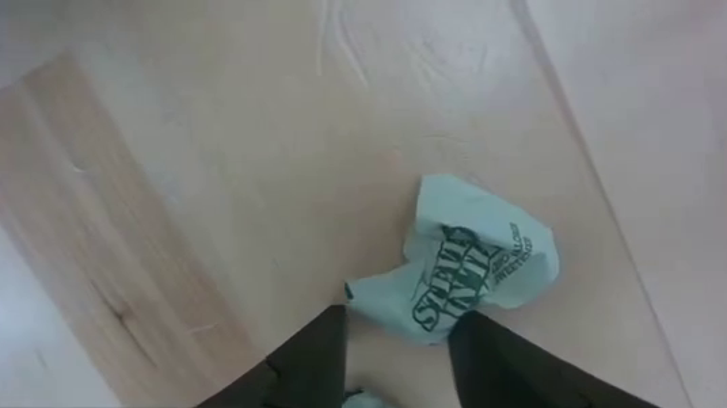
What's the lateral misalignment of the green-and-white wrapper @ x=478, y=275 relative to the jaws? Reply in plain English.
Looks like 1.7 cm right.
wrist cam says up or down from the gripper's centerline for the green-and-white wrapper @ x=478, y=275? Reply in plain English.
Up, in the camera frame.
